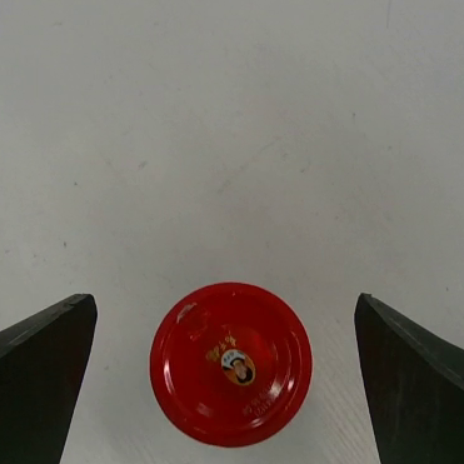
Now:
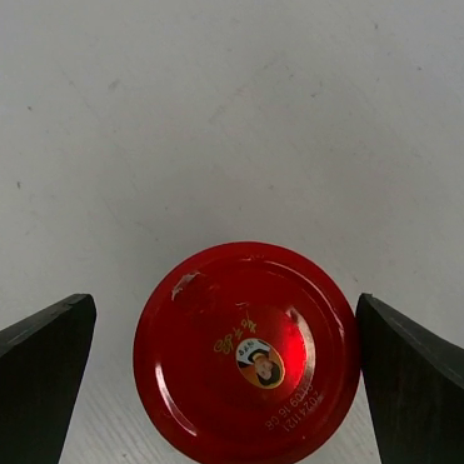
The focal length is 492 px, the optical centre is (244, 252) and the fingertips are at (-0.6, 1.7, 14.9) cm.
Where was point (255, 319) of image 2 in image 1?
[235, 336]
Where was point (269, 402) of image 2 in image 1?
[244, 395]
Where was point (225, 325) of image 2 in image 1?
[214, 341]
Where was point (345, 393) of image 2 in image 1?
[301, 389]
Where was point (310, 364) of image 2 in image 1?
[275, 368]
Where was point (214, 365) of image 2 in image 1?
[205, 369]
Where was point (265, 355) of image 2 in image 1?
[242, 362]
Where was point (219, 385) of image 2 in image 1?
[209, 383]
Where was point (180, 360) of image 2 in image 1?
[181, 365]
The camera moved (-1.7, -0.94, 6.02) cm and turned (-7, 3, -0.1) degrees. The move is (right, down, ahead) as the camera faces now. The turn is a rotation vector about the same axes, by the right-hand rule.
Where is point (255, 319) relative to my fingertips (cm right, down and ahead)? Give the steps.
In image 1: (235, 336)
Lens distortion: small
Without the rotation = (235, 336) rotated by (7, -3, 0.1) degrees = (209, 275)
Shift in x = 209 - 255 = -46 px
Pixels from centre = 209 - 244 = -35 px
Depth = (focal length · move right - pixels from centre · move ahead) / shift = (492 · (-1.7) - (-35) · 6.02) / (-46) = (-836.4 - (-210.7)) / (-46) = -625.7 / (-46) = 13.6 cm
Right of the camera = (x - centre x) · depth / focal length = (255 - 244) · 13.6 / 492 = 0.3 cm
Down from the camera = (y - centre y) · depth / focal length = (319 - 252) · 13.6 / 492 = 1.9 cm
From the fingertips = (right, down, depth) - fingertips = (0.3, 1.9, 13.6) - (-0.6, 1.7, 14.9) = (0.9, 0.2, -1.3) cm
Would closing now pinch that exact spot? yes
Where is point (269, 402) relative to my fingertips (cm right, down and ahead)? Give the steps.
In image 1: (244, 395)
Lens distortion: small
Without the rotation = (244, 395) rotated by (7, -3, 0.1) degrees = (218, 332)
Shift in y = 332 - 402 = -70 px
Pixels from centre = 332 - 252 = 80 px
Depth = (focal length · move down - pixels from centre · move ahead) / shift = (492 · (-0.94) - 80 · 6.02) / (-70) = (-462.48 - 481.6) / (-70) = -944.08 / (-70) = 13.5 cm
Right of the camera = (x - centre x) · depth / focal length = (269 - 244) · 13.5 / 492 = 0.7 cm
Down from the camera = (y - centre y) · depth / focal length = (402 - 252) · 13.5 / 492 = 4.1 cm
From the fingertips = (right, down, depth) - fingertips = (0.7, 4.1, 13.5) - (-0.6, 1.7, 14.9) = (1.3, 2.4, -1.4) cm
Would closing now pinch that exact spot? maybe
